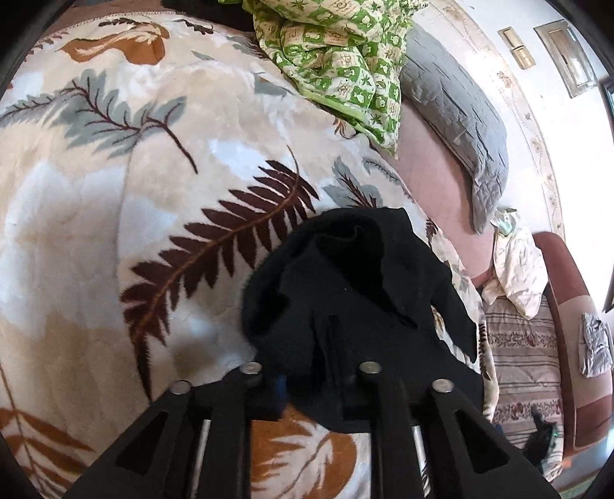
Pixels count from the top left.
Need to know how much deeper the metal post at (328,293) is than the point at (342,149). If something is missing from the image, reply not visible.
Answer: not visible
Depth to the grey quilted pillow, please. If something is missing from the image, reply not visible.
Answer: Approx. 39.9 cm.
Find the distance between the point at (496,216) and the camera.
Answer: Approx. 58.6 cm.
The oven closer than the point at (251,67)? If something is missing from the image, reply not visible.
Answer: not visible
